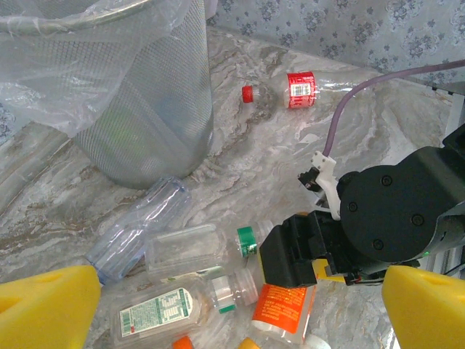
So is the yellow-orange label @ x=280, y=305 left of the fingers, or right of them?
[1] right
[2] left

1

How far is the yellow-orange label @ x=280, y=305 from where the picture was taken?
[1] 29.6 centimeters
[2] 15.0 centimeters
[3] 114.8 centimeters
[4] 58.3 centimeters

1

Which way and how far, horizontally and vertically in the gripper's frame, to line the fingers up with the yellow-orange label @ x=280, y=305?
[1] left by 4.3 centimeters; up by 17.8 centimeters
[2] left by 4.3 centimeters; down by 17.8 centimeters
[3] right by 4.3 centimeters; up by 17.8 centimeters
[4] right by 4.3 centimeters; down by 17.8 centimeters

4

